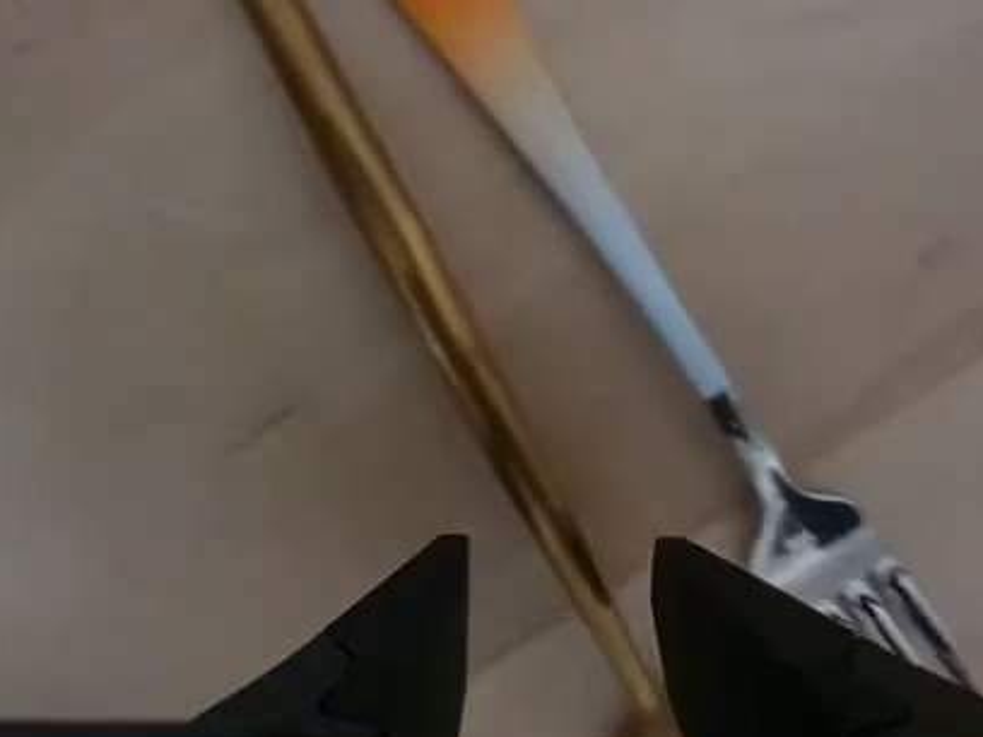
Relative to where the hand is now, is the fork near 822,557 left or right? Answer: right
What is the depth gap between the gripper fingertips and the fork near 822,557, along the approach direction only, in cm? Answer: ~2.0cm
